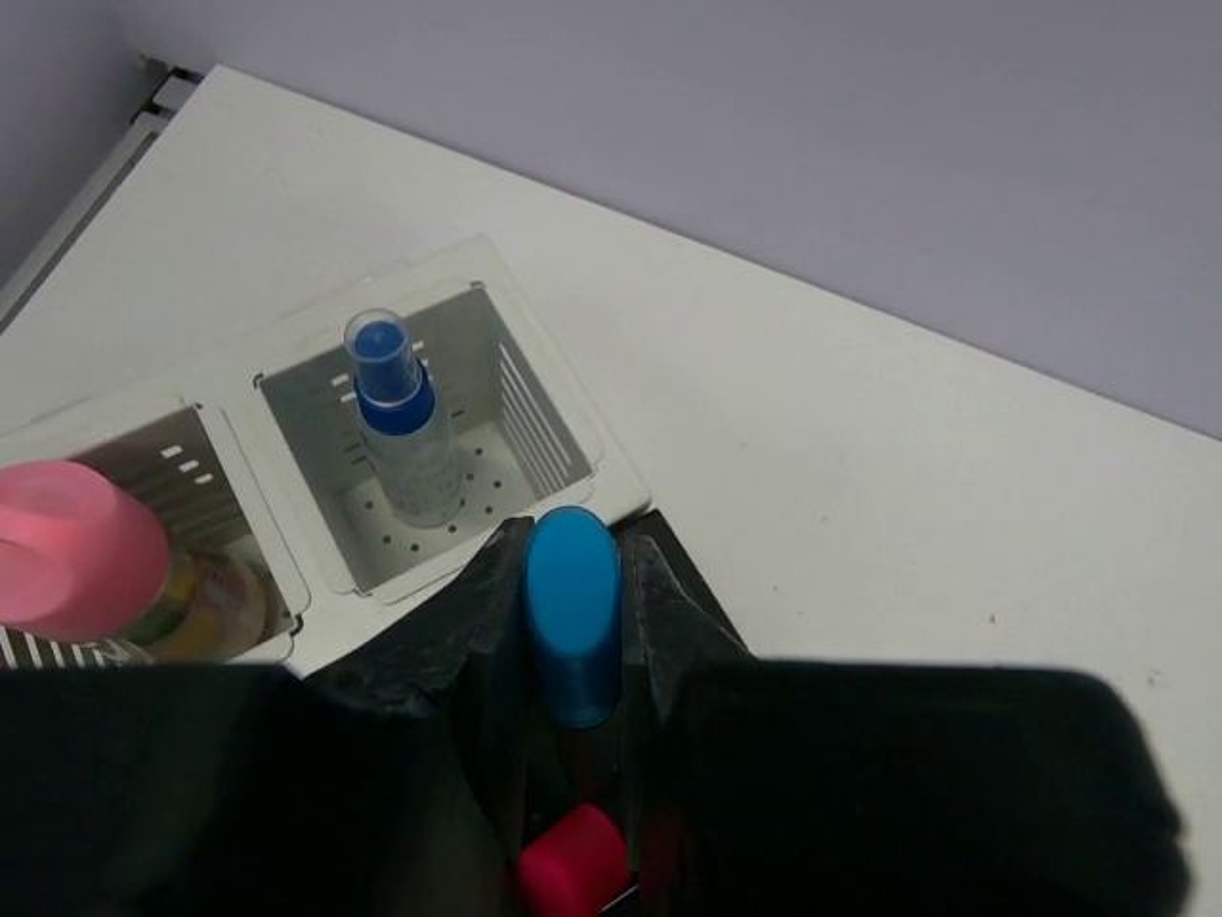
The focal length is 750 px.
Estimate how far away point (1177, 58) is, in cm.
25.6
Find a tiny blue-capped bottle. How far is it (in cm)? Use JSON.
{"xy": [405, 419], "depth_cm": 22.5}
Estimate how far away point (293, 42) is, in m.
0.389
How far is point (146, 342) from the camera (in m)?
0.357
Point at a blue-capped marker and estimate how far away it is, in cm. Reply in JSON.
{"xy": [569, 553], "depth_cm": 12.4}
